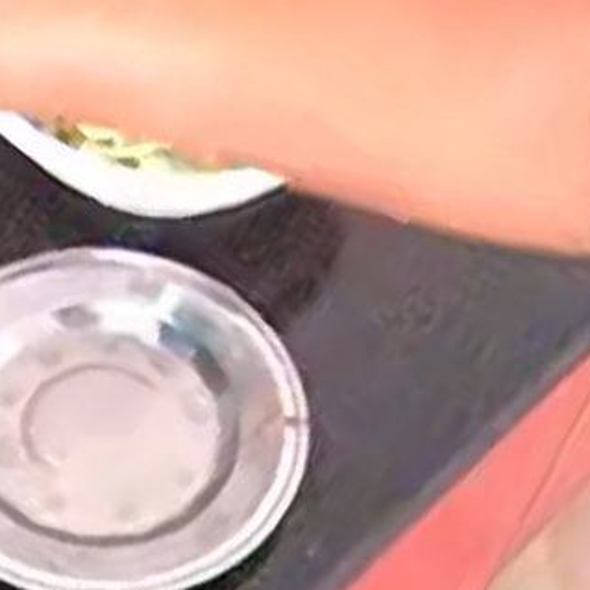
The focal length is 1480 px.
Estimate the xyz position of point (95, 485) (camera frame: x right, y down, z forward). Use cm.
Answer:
(-10.2, 9.7, 75.5)

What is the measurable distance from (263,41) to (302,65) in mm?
12

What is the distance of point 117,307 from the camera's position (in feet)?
2.664

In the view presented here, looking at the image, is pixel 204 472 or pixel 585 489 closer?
pixel 204 472

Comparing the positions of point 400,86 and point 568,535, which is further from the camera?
point 568,535

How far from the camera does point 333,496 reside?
77.6 centimetres

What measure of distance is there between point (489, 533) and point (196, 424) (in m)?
0.908

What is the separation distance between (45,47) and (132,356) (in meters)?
0.416

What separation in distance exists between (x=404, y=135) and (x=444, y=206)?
24 millimetres

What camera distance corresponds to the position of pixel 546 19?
370 mm

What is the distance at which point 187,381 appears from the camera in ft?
2.601

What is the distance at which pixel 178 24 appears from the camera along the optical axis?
0.384 meters

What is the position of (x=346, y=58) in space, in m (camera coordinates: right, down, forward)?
(0.013, -0.061, 0.379)

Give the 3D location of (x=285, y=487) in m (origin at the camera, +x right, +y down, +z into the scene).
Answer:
(-0.005, 0.096, 0.745)

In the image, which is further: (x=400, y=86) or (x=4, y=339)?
(x=4, y=339)

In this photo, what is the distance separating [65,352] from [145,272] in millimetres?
67

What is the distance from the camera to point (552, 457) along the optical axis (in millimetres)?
1628

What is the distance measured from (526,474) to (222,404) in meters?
0.903

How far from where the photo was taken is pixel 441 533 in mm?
1627

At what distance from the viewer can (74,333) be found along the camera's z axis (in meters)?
0.794

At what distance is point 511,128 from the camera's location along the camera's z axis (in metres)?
0.377

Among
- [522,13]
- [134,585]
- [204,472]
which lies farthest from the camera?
[204,472]

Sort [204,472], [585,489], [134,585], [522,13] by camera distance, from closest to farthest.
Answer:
[522,13]
[134,585]
[204,472]
[585,489]
